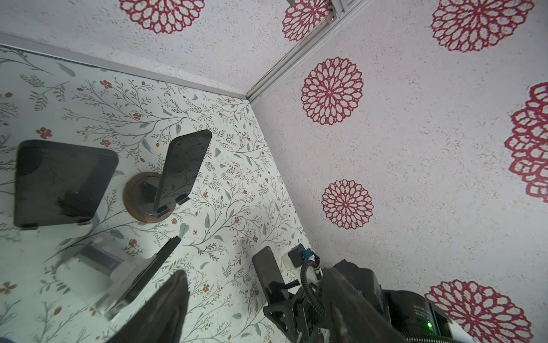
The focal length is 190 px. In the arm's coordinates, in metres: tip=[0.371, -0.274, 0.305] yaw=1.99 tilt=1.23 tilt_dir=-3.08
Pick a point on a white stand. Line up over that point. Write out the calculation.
White stand: at (86, 274)
Where the gripper would land: (104, 305)
Gap right in the image ≈ -0.038 m
Gap up in the image ≈ 0.029 m
Image right, in the arm's axes = (cos(yaw), sin(yaw)) = (cos(1.99), sin(1.99)) = (-0.407, 0.913)
Image up, in the arm's axes = (-sin(yaw), cos(yaw)) = (-0.913, -0.407)
Move = gap right × image right + gap up × image up = -0.038 × (-0.407, 0.913) + 0.029 × (-0.913, -0.407) = (-0.011, -0.046) m
New position = tip + move = (0.371, -0.274) + (-0.011, -0.046) = (0.360, -0.320) m
Distance to move = √((-0.011)² + (-0.046)²) = 0.047 m
Lined up before the move (within 0.02 m)? 0.047 ≥ 0.02, so no
